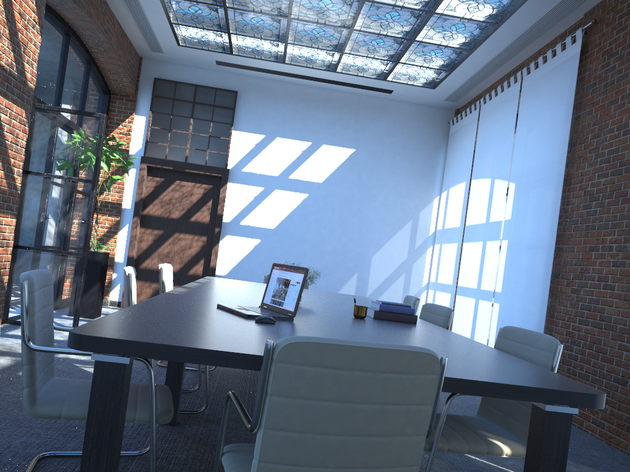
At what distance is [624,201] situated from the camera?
14.9ft

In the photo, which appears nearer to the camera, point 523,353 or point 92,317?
point 523,353

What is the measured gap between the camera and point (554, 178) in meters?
5.55

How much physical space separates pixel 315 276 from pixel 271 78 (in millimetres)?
5822

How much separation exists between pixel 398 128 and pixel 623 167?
4.90m

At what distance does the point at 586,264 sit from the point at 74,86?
6.59 metres

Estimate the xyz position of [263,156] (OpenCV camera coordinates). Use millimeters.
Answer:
(-840, -1659, 8917)

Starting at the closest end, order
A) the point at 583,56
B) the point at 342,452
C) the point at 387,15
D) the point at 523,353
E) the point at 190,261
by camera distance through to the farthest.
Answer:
the point at 342,452
the point at 523,353
the point at 583,56
the point at 387,15
the point at 190,261

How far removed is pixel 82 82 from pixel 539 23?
19.4 ft

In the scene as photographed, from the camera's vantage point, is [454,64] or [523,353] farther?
[454,64]

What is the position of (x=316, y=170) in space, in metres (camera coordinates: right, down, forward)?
(0.03, -1.44, 9.00)

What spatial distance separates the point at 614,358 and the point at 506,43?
3945mm

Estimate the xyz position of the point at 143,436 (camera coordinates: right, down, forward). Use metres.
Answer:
(-0.98, 1.03, 3.13)

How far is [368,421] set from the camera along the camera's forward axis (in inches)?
60.6

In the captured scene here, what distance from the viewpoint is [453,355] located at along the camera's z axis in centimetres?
232

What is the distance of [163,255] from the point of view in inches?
347

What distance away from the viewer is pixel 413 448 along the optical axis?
162 cm

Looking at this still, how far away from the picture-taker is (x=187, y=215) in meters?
8.85

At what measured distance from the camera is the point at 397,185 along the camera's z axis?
9137 millimetres

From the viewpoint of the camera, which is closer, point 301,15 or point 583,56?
point 583,56

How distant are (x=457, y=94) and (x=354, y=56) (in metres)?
1.91

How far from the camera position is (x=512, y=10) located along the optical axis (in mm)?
5683

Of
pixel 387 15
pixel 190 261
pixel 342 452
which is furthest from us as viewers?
pixel 190 261
